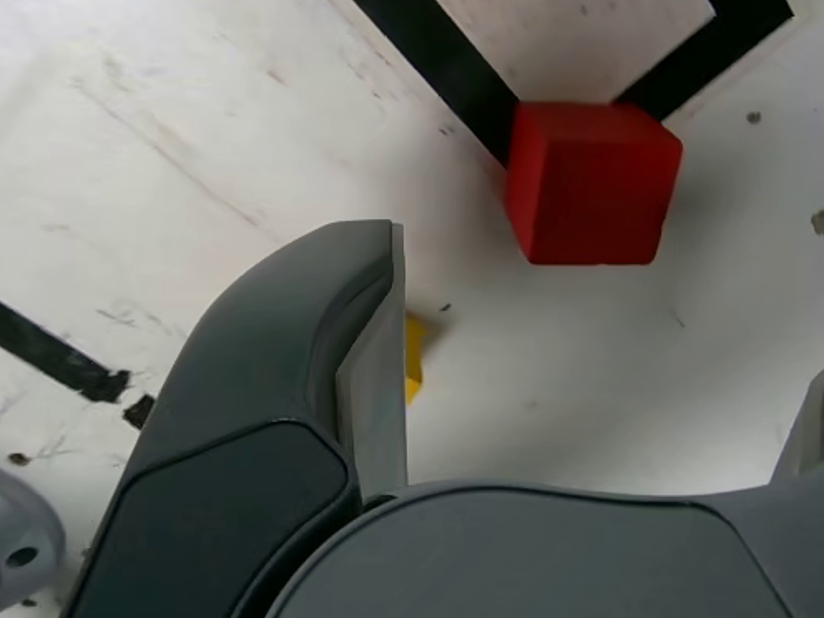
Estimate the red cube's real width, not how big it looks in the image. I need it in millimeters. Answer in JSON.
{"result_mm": 52}
